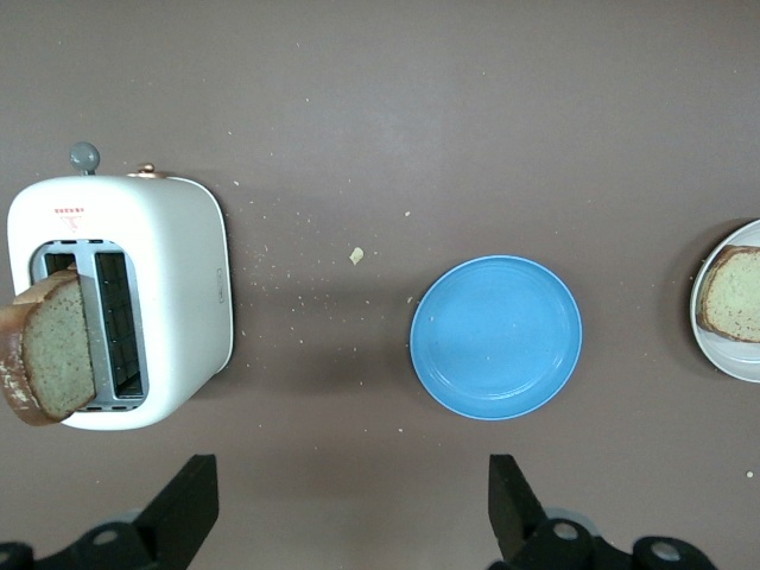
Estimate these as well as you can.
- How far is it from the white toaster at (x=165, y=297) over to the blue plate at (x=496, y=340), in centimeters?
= 36.3
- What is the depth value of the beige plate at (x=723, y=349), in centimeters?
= 54.6
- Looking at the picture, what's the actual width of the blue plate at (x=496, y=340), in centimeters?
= 20.0
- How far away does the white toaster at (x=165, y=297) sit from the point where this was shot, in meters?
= 0.389
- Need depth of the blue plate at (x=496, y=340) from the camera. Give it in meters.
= 0.551
